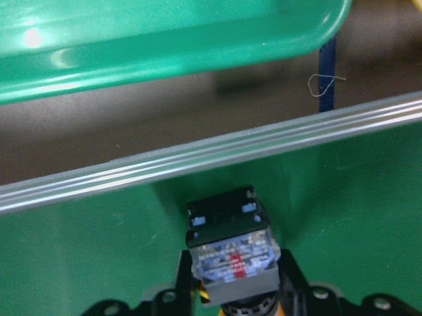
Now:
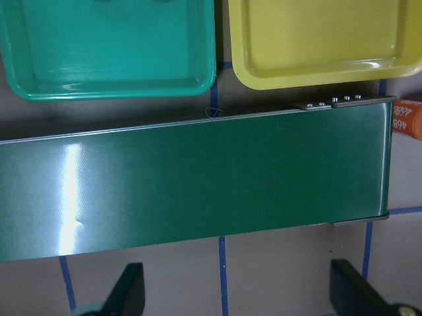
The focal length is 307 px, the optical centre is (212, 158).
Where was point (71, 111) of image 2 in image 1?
[23, 119]
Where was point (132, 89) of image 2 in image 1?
[150, 56]
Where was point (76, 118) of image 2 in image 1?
[37, 131]
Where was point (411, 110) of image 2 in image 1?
out of view
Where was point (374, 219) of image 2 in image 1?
out of view
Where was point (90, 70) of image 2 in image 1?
[41, 20]
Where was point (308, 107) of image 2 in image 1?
out of view
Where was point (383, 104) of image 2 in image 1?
out of view
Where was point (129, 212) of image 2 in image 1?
out of view
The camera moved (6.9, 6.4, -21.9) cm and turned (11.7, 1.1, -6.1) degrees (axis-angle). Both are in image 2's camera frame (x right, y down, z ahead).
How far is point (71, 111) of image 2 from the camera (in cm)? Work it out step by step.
In image 1: (23, 119)
Lens distortion: small
Corrected for the turn = (23, 119) rotated by (-11.7, -1.1, 6.1) degrees = (19, 162)
Disparity in x = 19 - 71 = -52 px
Pixels from centre = 19 - 212 = -193 px
Depth = (focal length · move right - pixels from centre · move ahead) / disparity = (307 · 6.9 - (-193) · (-21.9)) / (-52) = (2118.3 - 4226.7) / (-52) = -2108.4 / (-52) = 40.5 cm
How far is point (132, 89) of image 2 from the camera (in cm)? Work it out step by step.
In image 1: (150, 56)
Lens distortion: small
Corrected for the turn = (150, 56) rotated by (-11.7, -1.1, 6.1) degrees = (154, 116)
Disparity in y = 116 - 89 = 27 px
Pixels from centre = 116 - 158 = -42 px
Depth = (focal length · move down - pixels from centre · move ahead) / disparity = (307 · 6.4 - (-42) · (-21.9)) / 27 = (1964.8 - 919.8) / 27 = 1045 / 27 = 38.7 cm
